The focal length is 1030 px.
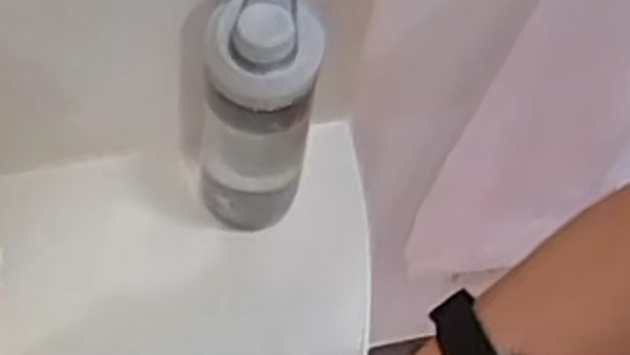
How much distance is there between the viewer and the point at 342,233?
2.387 ft

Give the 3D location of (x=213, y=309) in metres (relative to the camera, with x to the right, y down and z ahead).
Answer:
(-0.071, 0.092, 0.721)

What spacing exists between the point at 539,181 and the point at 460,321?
559mm

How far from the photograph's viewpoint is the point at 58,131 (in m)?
0.727

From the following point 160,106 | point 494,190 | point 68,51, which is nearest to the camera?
point 68,51

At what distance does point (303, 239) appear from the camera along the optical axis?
28.74 inches

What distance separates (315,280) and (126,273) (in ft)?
0.438

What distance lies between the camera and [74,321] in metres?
0.705

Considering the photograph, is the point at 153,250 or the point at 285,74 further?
the point at 153,250

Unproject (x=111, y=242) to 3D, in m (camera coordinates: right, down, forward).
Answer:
(-0.143, 0.046, 0.721)

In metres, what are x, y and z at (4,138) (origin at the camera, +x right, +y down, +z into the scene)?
(-0.218, -0.027, 0.711)

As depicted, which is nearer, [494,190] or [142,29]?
[142,29]

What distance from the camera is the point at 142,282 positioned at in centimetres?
72.2

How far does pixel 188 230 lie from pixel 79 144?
10.3cm

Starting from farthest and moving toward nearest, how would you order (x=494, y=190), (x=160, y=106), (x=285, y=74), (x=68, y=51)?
(x=494, y=190), (x=160, y=106), (x=68, y=51), (x=285, y=74)

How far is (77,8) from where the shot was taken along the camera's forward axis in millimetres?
648

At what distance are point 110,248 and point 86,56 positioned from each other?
137mm

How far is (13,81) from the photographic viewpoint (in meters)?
0.674

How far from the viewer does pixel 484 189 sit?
3.323ft

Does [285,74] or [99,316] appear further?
[99,316]

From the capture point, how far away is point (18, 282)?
698 millimetres

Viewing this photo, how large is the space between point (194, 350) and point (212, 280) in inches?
1.97

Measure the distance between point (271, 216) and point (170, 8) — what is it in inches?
6.39
